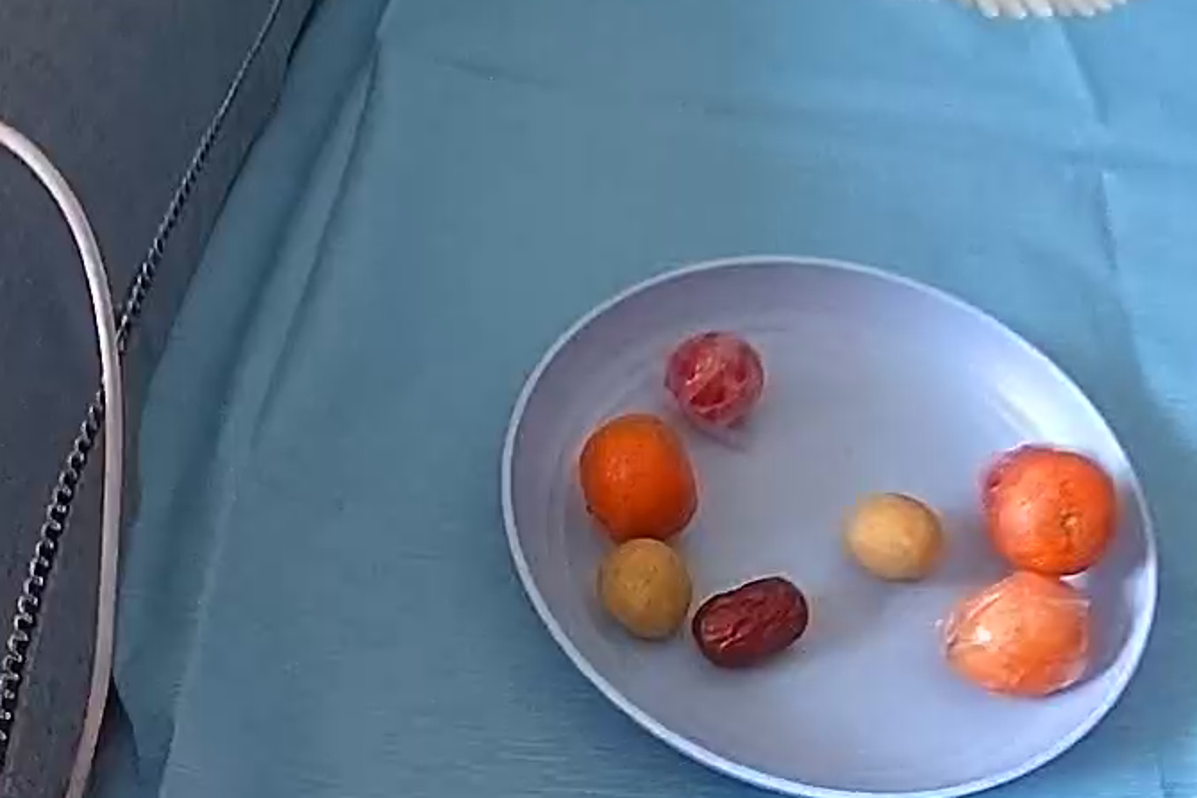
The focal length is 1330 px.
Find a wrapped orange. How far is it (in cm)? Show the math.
Location: (1017, 636)
Opposite edges: (1021, 573), (1021, 698)
Apparent size = 698 - 573 = 125 px
Actual size ≈ 3.4 cm
Distance = focal length × actual size / apparent size = 1330 × 3.4 / 125 = 36.2 cm
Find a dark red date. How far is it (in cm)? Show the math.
Location: (749, 623)
Opposite edges: (695, 646), (809, 604)
Apparent size = √((809 - 695)² + (646 - 604)²) = 121 px
Actual size ≈ 3.3 cm
Distance = focal length × actual size / apparent size = 1330 × 3.3 / 121 = 36.3 cm
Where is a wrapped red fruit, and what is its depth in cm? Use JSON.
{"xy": [713, 377], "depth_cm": 39.5}
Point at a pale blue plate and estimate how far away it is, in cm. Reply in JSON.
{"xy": [817, 731], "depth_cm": 35.2}
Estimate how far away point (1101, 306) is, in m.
0.465
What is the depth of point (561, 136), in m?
0.487
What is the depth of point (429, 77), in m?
0.497
